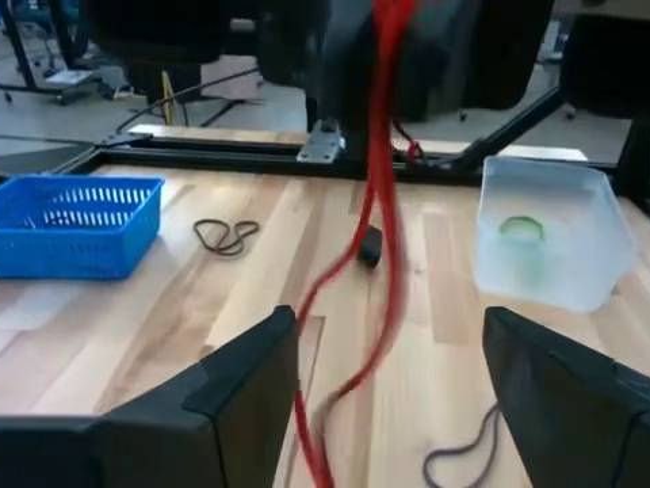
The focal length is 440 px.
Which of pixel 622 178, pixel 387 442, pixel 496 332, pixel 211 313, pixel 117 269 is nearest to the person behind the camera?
pixel 496 332

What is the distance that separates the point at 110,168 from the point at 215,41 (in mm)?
545

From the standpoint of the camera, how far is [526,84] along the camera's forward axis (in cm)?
11.3

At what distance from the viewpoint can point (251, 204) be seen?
1.750 feet

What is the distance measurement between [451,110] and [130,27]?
11.2cm

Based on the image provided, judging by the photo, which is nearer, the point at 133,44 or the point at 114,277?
the point at 133,44

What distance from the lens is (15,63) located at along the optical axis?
15.905 ft

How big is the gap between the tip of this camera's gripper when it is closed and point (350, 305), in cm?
26.7

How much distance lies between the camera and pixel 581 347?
78 millimetres

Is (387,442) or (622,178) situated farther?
(622,178)

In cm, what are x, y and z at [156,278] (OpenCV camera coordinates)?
(-15.3, 3.2, 40.9)

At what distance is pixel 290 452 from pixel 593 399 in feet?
0.758

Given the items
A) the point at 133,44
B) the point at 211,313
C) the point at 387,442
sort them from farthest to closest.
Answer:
the point at 211,313
the point at 387,442
the point at 133,44

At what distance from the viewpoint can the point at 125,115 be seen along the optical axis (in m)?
3.617

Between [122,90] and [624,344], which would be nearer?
[624,344]

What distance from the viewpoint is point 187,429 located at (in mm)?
53

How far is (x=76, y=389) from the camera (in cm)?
30.4

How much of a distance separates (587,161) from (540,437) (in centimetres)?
64.5

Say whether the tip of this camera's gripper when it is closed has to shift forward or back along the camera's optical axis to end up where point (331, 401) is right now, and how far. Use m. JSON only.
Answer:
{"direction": "forward", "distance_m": 0.182}

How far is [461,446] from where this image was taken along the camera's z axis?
0.260 m

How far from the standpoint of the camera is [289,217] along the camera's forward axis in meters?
0.507

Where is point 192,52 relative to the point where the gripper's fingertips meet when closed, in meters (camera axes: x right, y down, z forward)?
(-0.058, -0.079, 0.030)

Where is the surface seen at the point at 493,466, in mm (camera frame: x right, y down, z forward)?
(99, 131, 248)

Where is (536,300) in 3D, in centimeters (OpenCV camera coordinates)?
(18.8, 5.0, 37.5)

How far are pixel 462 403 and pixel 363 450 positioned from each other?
0.076 m

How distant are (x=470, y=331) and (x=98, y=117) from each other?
389.2 centimetres

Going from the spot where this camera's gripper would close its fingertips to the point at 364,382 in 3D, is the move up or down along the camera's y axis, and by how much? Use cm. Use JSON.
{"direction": "down", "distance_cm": 7.7}
